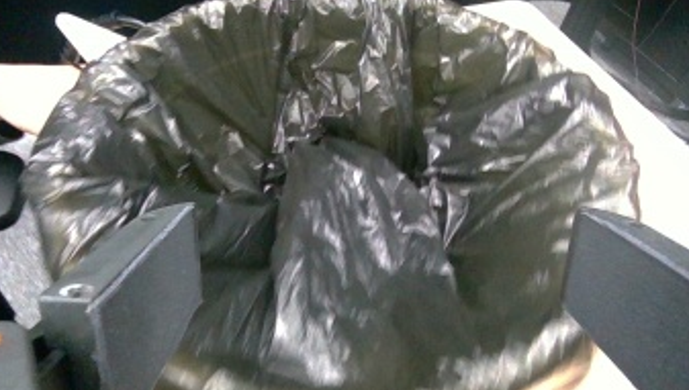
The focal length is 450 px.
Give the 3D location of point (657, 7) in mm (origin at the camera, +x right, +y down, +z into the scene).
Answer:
(945, -569, 1347)

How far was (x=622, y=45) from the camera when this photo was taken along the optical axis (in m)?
1.477

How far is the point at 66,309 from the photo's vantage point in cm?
5.9

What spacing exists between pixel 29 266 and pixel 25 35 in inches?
21.61

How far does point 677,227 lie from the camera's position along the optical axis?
0.389m

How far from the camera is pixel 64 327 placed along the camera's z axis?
0.060 m

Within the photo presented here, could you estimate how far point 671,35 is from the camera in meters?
1.361

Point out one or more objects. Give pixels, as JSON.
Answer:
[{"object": "crinkled black plastic liner bag", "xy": [344, 201]}]

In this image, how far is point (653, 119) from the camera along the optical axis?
1.534 ft

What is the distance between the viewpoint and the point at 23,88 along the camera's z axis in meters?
0.348

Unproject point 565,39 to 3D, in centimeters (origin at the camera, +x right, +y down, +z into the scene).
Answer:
(27.5, -19.4, 55.4)

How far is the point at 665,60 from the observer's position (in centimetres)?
140.9
